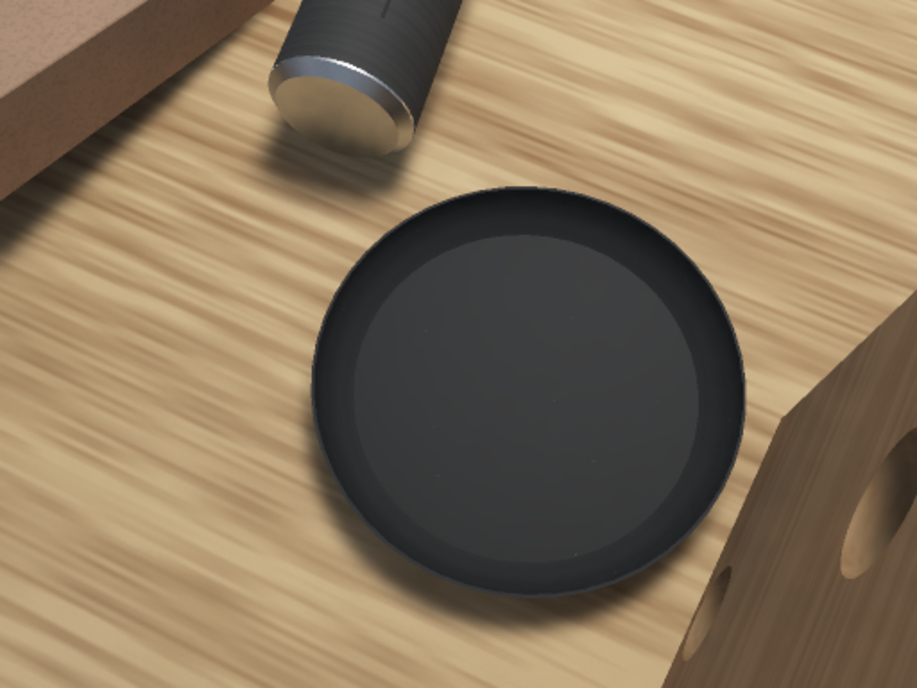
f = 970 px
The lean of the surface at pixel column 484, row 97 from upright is 90 degrees.
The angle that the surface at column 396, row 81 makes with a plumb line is 41 degrees.
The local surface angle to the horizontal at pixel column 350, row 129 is 90 degrees.
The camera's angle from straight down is 21 degrees.
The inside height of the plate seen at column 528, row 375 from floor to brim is 1.3 cm.
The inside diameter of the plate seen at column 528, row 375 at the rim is 13.8 cm.
